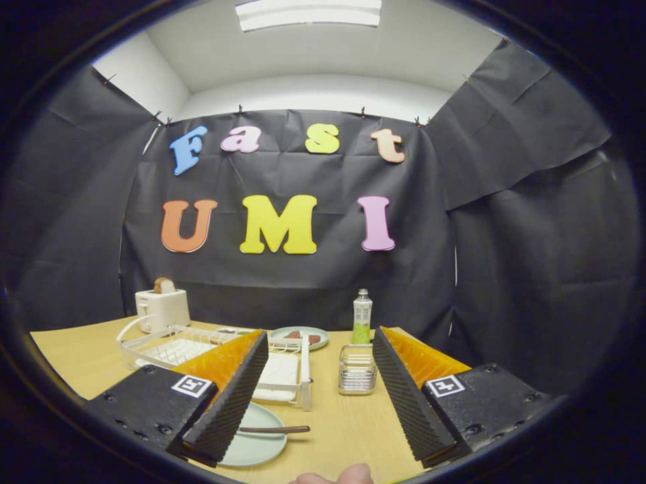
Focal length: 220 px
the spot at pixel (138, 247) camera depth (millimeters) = 868
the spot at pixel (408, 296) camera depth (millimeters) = 939
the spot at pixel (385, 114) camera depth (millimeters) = 1164
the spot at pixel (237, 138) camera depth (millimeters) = 1054
